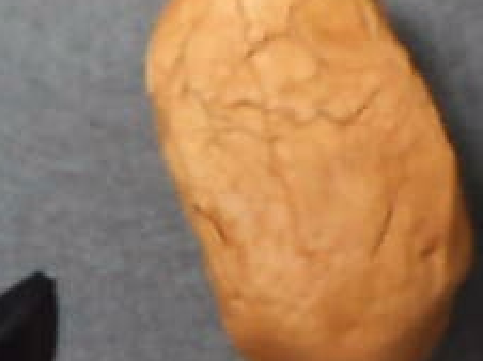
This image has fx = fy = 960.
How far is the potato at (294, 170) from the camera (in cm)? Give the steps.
Actual size ≈ 4.6 cm
Edges: (185, 209), (439, 120)
Size in the image = sqrt((439 - 185)^2 + (209 - 120)^2) = 269 px
Depth = focal length * actual size / size in the image = 960 * 4.6 / 269 = 16.4 cm
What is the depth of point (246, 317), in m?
0.16
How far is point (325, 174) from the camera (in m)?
0.16
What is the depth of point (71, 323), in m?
0.19
